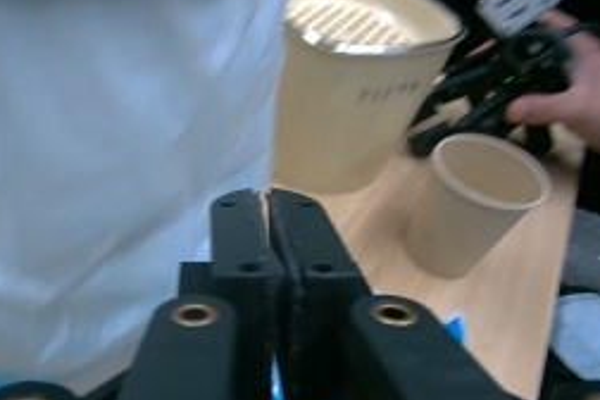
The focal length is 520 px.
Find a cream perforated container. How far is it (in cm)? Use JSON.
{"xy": [358, 108], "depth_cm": 36.2}
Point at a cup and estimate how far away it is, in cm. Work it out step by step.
Location: (470, 170)
Edge pixels: (409, 251), (515, 148)
Size in pixels = √((515 − 409)² + (251 − 148)²) = 148 px
Real size ≈ 10.1 cm
Depth = focal length × real size / size in pixels = 520 × 10.1 / 148 = 35.5 cm
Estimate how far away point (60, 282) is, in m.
0.124
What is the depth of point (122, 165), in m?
0.114
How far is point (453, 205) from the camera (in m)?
0.341
